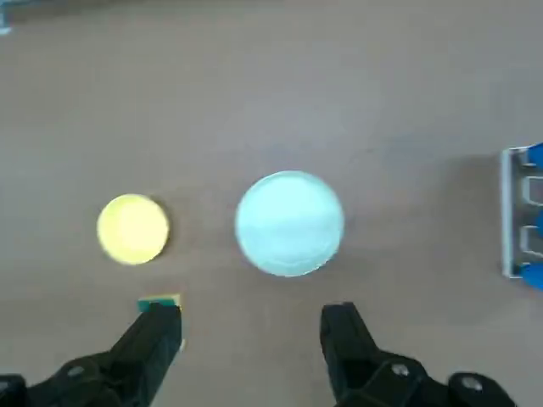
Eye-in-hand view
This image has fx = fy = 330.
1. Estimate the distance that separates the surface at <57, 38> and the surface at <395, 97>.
59.7 cm
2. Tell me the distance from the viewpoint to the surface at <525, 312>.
58.7 cm
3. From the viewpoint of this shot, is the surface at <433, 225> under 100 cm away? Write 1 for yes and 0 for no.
1
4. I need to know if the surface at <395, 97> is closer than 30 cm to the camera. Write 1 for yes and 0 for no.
0
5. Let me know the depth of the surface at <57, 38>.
56.9 cm
